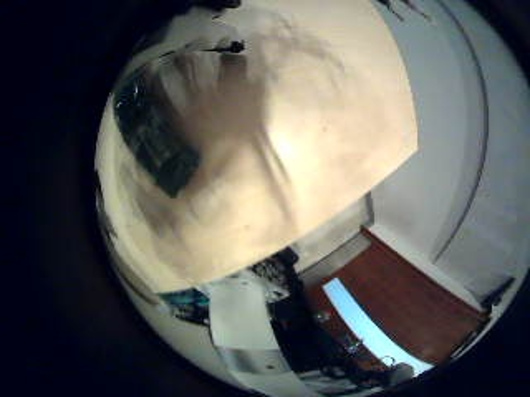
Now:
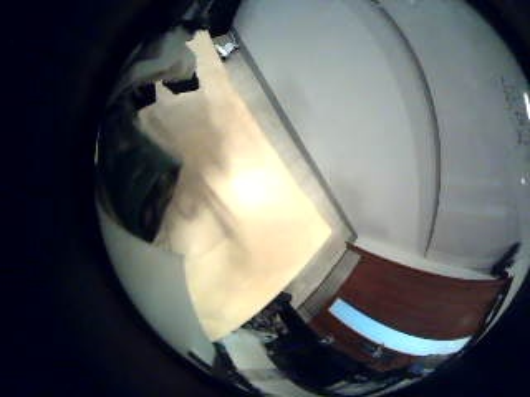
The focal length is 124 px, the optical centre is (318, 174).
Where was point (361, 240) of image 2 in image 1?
[377, 227]
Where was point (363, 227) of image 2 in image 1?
[384, 214]
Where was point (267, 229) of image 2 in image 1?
[385, 97]
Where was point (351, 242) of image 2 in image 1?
[367, 226]
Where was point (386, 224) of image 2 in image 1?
[412, 214]
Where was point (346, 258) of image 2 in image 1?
[356, 241]
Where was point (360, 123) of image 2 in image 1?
[421, 97]
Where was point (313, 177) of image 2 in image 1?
hidden
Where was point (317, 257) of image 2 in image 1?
[331, 229]
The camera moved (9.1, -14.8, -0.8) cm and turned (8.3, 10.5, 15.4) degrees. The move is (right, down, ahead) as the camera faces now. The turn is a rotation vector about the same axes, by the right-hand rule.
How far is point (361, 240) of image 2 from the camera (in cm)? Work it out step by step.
Same point in image 1: (377, 227)
Lens distortion: too large to triangulate
Depth ≈ 128.6 cm
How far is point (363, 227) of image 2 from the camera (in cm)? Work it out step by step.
Same point in image 1: (384, 214)
Lens distortion: too large to triangulate
Depth ≈ 113.8 cm
